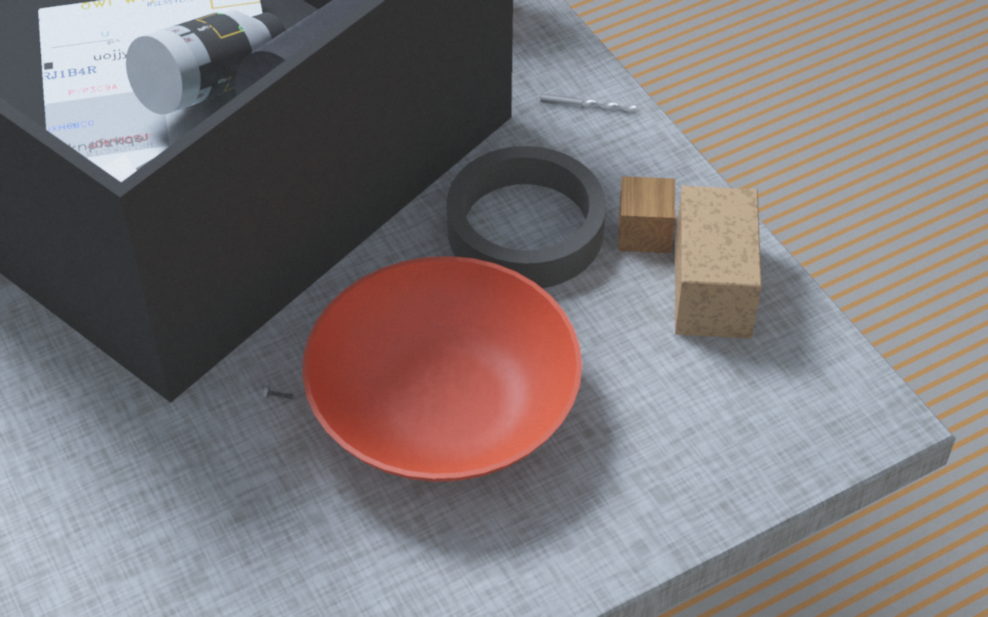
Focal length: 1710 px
The cube seen at (647, 214) is how far from the camera (cm)? Round it. Answer in JSON.
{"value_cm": 101}
From the camera, how far is the bottle seen at (195, 58) (cm)? Round it. Answer in JSON.
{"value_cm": 102}
the depth at the spot at pixel (866, 72) (cm)? Round it. Answer in JSON.
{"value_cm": 206}
What's the distance to the spot at pixel (826, 112) from the camera position (cm)? Round it. Answer in JSON.
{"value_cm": 202}
How far is the spot at pixel (702, 270) from where the picture was taken (cm)? Round it. Answer in JSON.
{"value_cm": 96}
